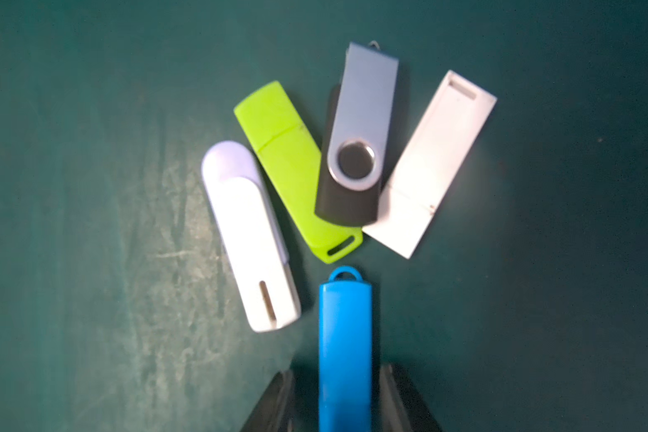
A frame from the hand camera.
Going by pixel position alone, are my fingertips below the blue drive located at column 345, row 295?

Yes

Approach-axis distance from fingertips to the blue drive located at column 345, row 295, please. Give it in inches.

0.4

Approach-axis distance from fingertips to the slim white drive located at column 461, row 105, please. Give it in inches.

1.4

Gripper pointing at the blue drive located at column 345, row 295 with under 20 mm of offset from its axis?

No

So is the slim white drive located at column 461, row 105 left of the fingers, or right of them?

right

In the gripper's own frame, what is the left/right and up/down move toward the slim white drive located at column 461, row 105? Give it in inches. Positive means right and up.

1.7, 3.2

